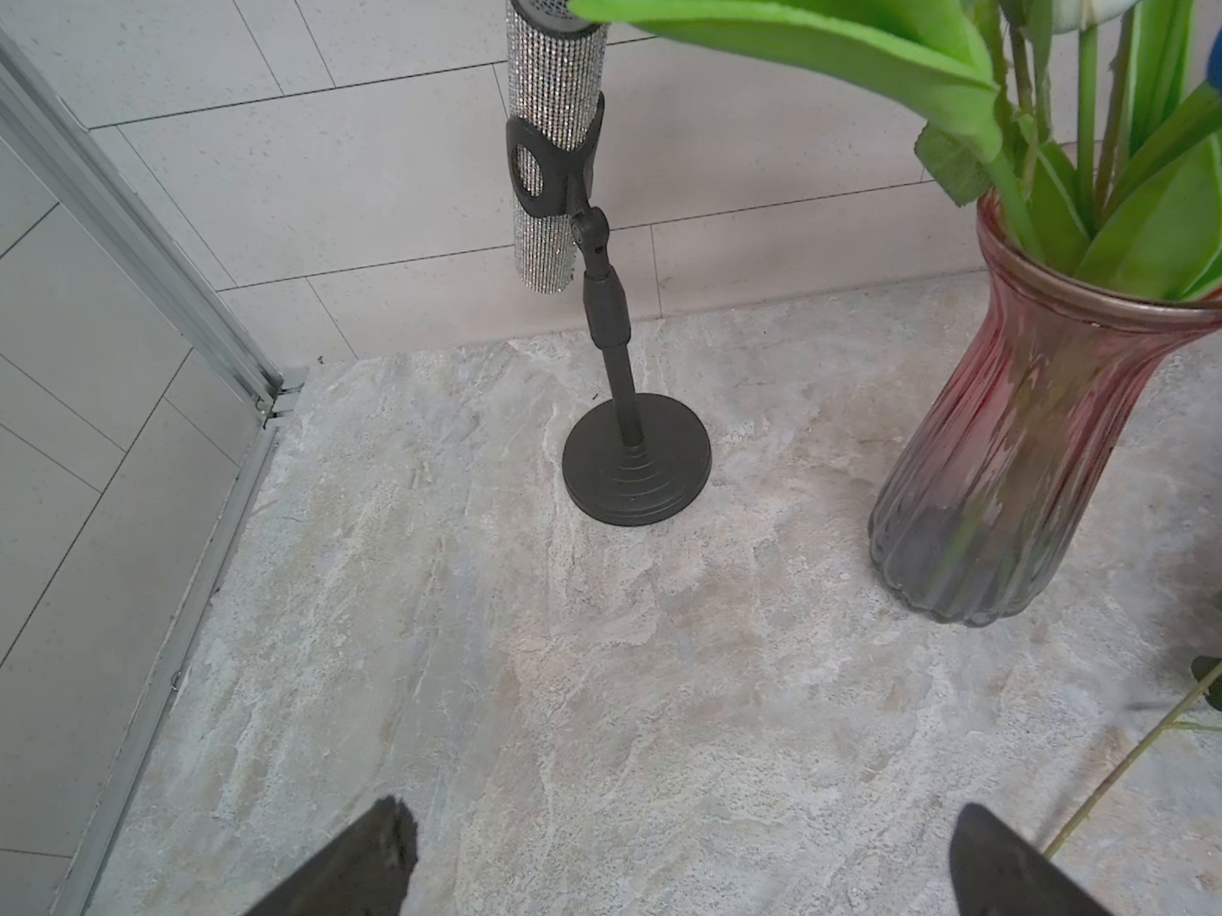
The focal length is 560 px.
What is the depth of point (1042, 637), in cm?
33.3
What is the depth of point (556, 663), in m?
0.350
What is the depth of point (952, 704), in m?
0.317
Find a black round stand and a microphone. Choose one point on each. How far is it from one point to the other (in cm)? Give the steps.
Black round stand: at (631, 485), depth ≈ 40.4 cm
Microphone: at (553, 42), depth ≈ 21.2 cm
Offset across the image ≈ 15.3 cm
Depth offset = 40.4 - 21.2 = 19.2 cm
Total distance = √(offset across the image² + depth offset²) = √(15.3² + 19.2²) = 24.6 cm
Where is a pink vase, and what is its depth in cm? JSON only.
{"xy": [995, 474], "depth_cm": 26.2}
